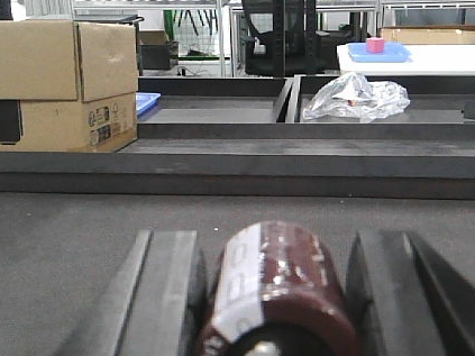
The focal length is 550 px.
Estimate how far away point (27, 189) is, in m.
0.96
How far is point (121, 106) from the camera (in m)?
1.09
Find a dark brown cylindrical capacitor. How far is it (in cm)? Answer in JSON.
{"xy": [274, 319], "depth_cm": 8.6}
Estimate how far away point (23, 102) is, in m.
0.95
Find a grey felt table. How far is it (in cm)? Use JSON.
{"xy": [19, 252], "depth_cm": 78.6}
